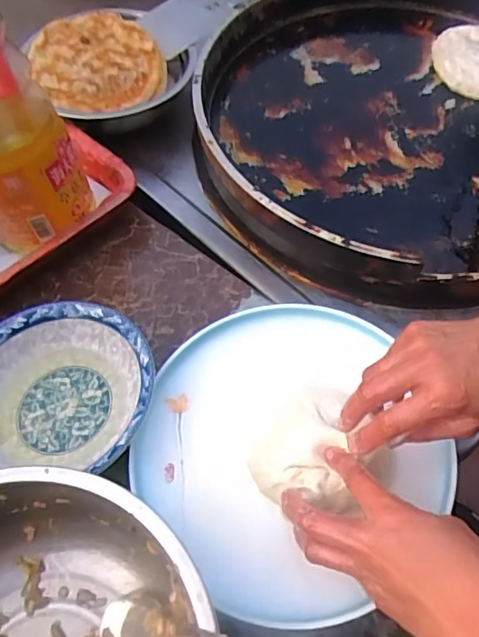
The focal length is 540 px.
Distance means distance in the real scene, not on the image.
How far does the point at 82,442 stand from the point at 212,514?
5.13 inches

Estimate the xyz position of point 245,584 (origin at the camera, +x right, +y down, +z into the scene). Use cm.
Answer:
(0.6, 18.9, 40.3)

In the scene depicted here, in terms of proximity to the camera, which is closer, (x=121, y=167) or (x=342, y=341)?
(x=342, y=341)

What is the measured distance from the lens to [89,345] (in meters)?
0.52

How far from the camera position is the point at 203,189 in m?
0.68

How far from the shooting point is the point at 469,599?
0.994 feet

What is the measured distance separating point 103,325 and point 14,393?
0.328ft

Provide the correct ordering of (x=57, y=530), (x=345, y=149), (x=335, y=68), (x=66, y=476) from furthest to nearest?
(x=335, y=68) → (x=345, y=149) → (x=57, y=530) → (x=66, y=476)

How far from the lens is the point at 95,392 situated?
1.662 ft

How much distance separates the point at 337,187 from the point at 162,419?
33.9 centimetres

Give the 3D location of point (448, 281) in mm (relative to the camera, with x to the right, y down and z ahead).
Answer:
(212, -39, 534)

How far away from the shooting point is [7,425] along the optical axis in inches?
19.69

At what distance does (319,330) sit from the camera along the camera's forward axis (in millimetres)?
507

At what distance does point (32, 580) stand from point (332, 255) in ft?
1.24

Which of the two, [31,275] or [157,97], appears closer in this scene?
[31,275]

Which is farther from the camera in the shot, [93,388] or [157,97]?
[157,97]

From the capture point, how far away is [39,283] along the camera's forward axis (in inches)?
23.61

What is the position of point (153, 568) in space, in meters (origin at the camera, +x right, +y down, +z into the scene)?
(-0.062, 0.184, 0.421)

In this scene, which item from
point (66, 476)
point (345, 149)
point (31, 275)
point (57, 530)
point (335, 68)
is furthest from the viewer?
point (335, 68)

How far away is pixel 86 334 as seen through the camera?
520 mm

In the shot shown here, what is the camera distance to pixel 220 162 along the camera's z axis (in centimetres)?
58.2

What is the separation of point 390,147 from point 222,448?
0.43m

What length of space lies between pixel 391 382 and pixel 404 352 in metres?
0.03
